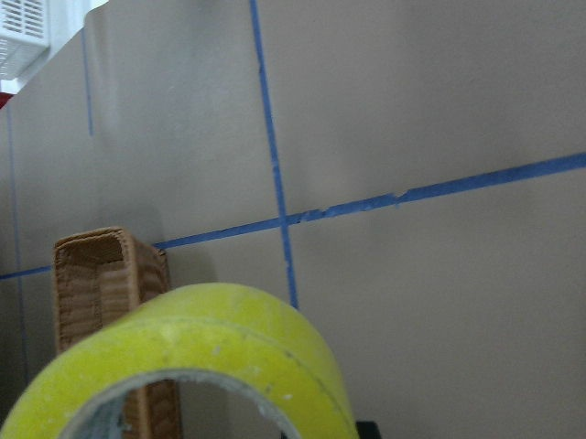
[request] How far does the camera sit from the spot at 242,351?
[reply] 10.4 cm or so.
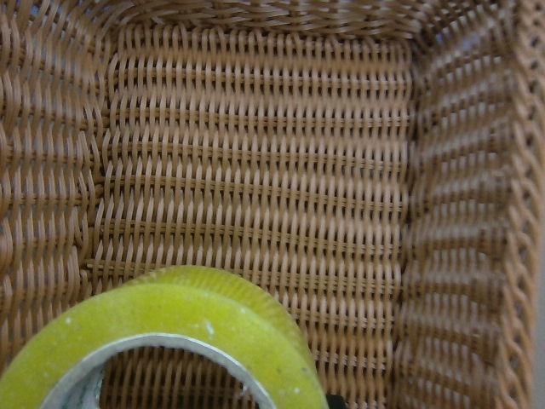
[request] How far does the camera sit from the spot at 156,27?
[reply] 21.5 cm or so.
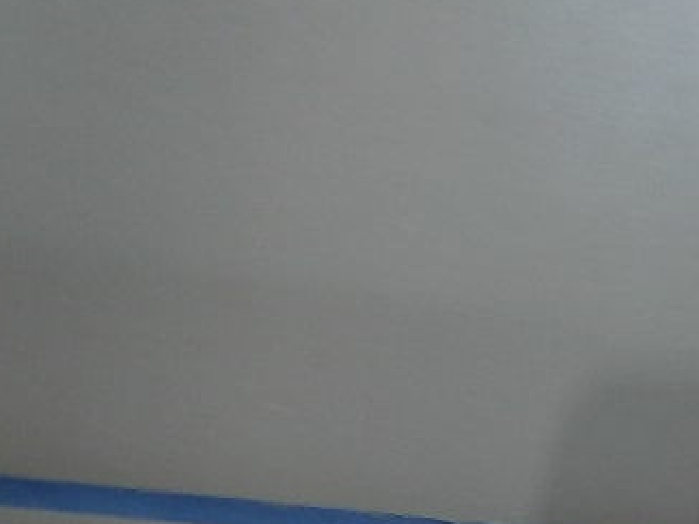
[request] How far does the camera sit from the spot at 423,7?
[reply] 38.8 cm or so.
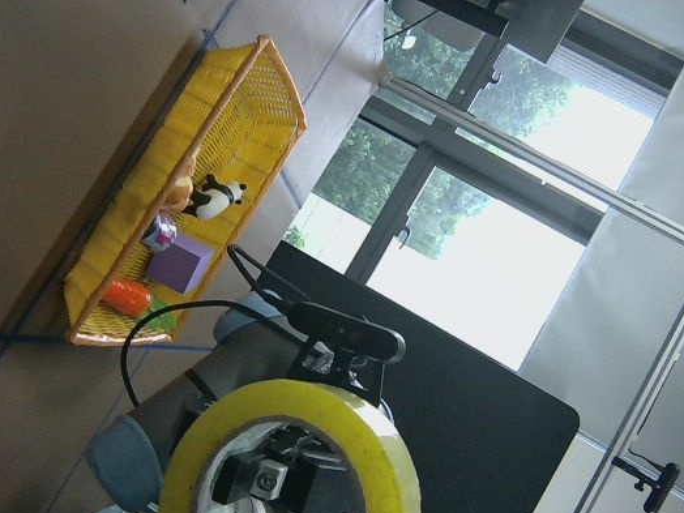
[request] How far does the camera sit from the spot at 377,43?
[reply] 136.5 cm or so.
